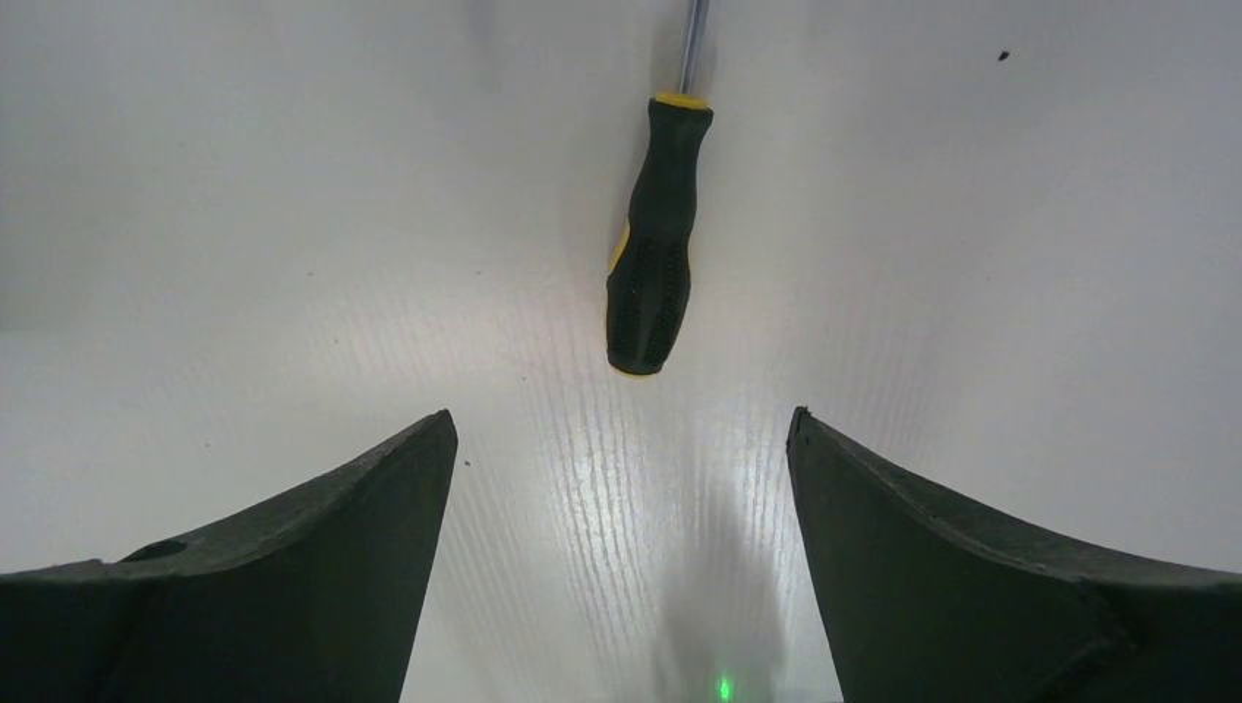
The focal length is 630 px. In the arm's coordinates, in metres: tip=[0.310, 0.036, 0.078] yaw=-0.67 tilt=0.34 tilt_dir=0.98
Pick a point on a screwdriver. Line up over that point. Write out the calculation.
Screwdriver: pixel (651, 249)
Where the gripper would land: (624, 330)
Error right in the image ≈ 0.008 m
Error up in the image ≈ 0.024 m
Image right, in the arm's axes = (cos(yaw), sin(yaw)) = (cos(-0.67), sin(-0.67)) = (0.784, -0.621)
Image up, in the arm's axes = (-sin(yaw), cos(yaw)) = (0.621, 0.784)
Move = error right * image right + error up * image up = 0.008 * (0.784, -0.621) + 0.024 * (0.621, 0.784) = (0.021, 0.014) m
Goal = tip + move = (0.310, 0.036) + (0.021, 0.014) = (0.331, 0.050) m
Length of the move = sqrt(0.021^2 + 0.014^2) = 0.025 m
Lined up before the move (within 0.02 m)? 0.025 >= 0.02, so no
